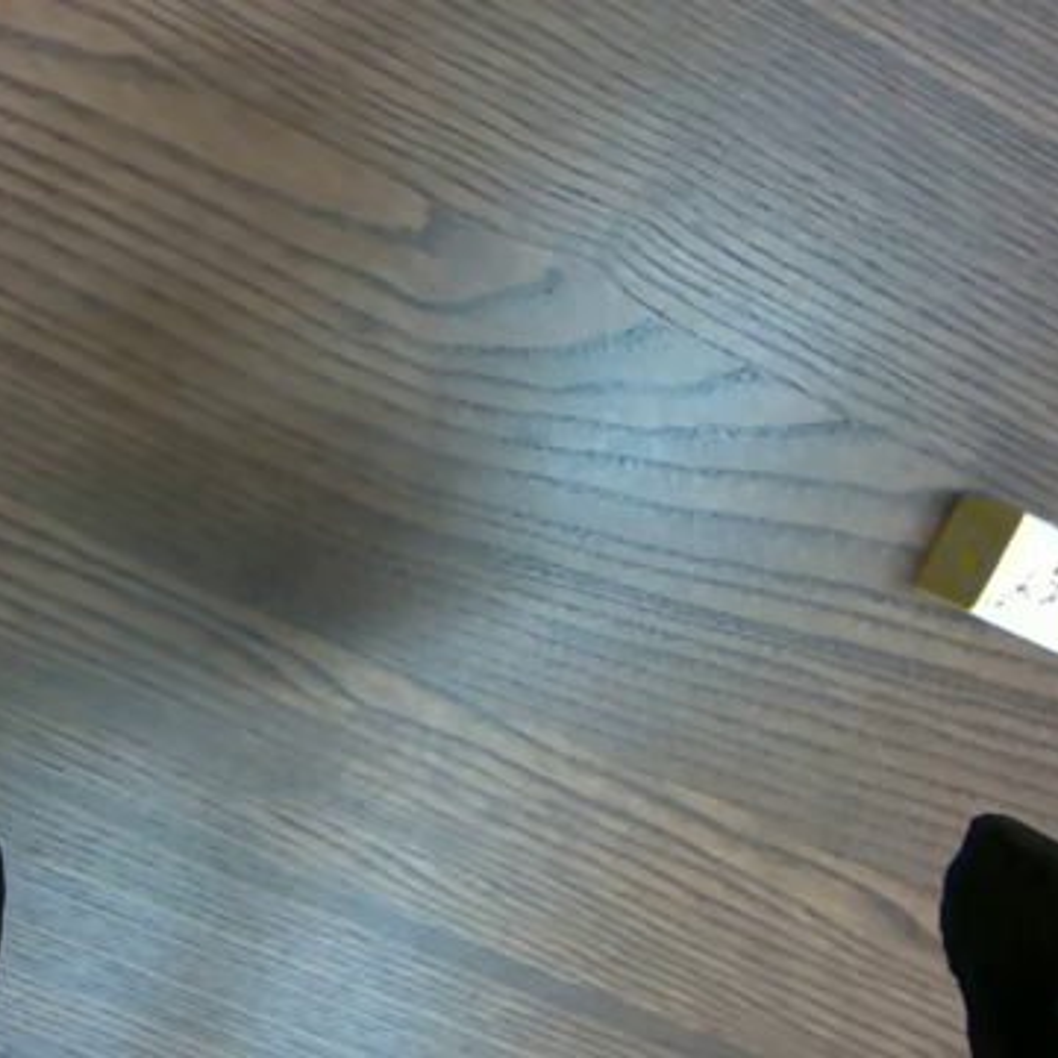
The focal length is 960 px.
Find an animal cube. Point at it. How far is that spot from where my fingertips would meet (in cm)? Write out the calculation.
Where the fingertips would meet: pixel (429, 869), depth ≈ 9.5 cm
Animal cube: pixel (1012, 568), depth ≈ 25.0 cm
Ahead = object depth − fingertip depth = 25.0 − 9.5 = 15.5 cm
Right of the fingertips ≈ 15.2 cm
Down from the fingertips ≈ -2.4 cm
Straight-line distance = √(ahead² + right² + down²) = √(15.5² + 15.2² + (-2.4)²) = 21.8 cm
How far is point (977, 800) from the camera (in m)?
0.30
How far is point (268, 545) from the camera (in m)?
0.27
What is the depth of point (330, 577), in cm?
27.2
